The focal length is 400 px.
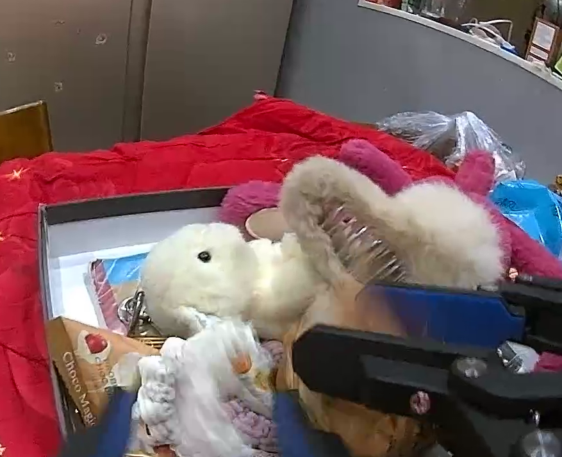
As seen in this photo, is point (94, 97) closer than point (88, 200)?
No

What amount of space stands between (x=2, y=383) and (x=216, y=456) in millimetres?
116

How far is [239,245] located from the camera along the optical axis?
0.599ft

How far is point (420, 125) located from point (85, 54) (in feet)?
2.819

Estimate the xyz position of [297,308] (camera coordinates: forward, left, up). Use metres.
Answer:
(0.165, -0.007, -0.034)

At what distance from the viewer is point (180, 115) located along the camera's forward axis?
1.185m

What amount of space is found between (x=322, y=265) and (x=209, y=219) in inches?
5.00

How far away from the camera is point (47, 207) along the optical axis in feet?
0.663

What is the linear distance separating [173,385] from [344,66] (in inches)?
46.18

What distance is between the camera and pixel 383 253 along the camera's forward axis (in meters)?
0.151

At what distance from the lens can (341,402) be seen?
118 mm

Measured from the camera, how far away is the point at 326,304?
0.517 feet

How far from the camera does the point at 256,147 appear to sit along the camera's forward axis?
0.432 meters

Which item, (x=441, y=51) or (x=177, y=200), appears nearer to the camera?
(x=177, y=200)

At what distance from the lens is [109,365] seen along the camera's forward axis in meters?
0.136

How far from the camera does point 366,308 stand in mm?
134

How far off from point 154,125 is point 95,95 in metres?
0.214

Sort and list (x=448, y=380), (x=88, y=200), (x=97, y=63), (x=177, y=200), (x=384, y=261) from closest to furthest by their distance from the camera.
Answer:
1. (x=448, y=380)
2. (x=384, y=261)
3. (x=88, y=200)
4. (x=177, y=200)
5. (x=97, y=63)

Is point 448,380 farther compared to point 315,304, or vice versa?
point 315,304

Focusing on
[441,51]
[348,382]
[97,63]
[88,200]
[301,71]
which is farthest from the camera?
[301,71]

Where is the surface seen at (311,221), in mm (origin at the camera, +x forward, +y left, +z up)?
(156, -12, 3)

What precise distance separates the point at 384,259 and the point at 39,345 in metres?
0.170

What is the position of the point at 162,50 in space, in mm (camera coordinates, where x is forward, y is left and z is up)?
(1033, 317, 531)
